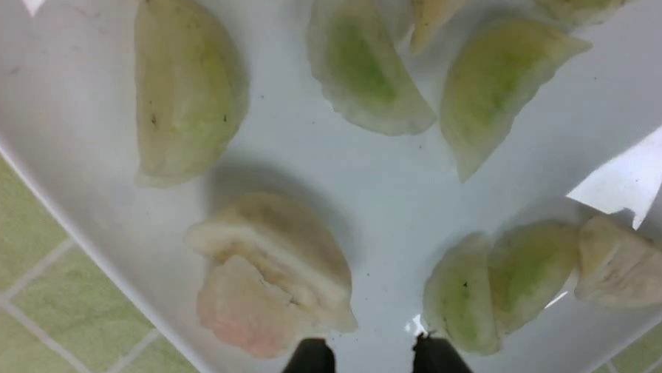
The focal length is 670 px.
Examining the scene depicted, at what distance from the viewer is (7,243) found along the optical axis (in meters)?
0.20

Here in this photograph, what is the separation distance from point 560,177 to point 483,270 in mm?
44

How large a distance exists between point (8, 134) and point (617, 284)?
0.639ft

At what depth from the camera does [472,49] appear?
0.675 ft

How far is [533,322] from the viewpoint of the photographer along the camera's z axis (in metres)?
0.24

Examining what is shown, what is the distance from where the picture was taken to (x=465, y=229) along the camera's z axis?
0.23 m

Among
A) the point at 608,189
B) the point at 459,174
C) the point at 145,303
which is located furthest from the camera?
the point at 608,189

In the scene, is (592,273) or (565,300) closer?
(592,273)

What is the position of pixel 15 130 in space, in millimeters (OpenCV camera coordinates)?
(-80, -14, 175)

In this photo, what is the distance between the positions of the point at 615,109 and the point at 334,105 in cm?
10.3

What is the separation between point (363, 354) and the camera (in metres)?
0.24

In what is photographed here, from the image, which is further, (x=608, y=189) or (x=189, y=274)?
(x=608, y=189)

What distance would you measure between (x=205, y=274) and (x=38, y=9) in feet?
0.28

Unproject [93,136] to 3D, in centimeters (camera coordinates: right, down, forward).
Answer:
(-6.6, -1.4, 19.0)

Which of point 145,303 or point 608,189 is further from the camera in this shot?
point 608,189

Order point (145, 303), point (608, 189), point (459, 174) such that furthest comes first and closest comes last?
point (608, 189)
point (459, 174)
point (145, 303)

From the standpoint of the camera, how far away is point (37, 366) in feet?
0.70

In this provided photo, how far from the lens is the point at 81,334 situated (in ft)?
0.70

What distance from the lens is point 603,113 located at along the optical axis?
231mm

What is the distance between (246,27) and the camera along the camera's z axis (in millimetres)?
194

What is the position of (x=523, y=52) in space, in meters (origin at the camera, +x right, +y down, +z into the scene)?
(0.057, -0.040, 0.198)

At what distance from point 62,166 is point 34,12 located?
0.04m
